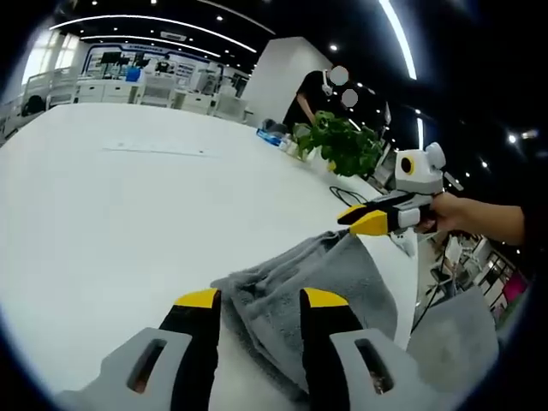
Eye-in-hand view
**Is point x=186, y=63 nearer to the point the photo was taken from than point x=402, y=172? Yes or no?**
no

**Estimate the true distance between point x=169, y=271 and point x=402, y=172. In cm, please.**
approx. 33.6 centimeters

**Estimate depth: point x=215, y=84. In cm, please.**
approx. 270.3 centimeters

